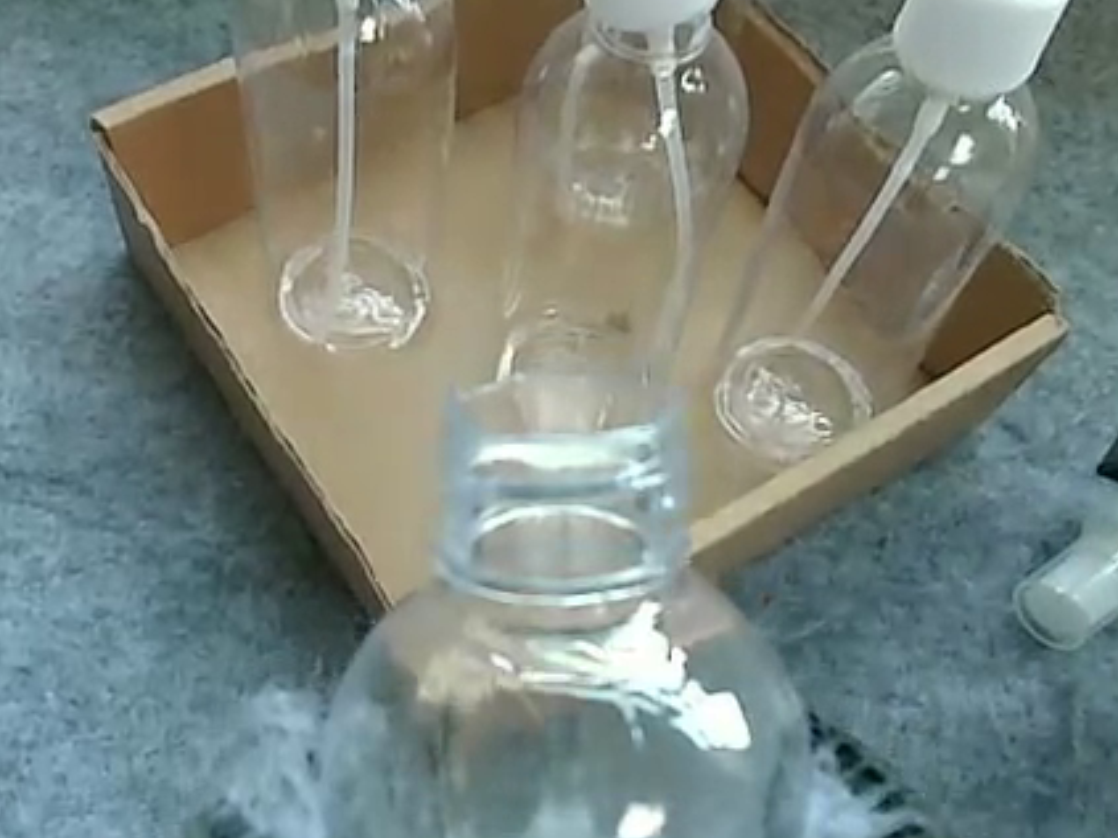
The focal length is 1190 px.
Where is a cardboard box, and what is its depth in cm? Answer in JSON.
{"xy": [344, 429], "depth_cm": 27.7}
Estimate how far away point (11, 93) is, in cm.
32.1
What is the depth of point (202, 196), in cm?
28.9
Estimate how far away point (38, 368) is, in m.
0.282
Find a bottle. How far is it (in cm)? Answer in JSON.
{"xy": [910, 165], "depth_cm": 20.1}
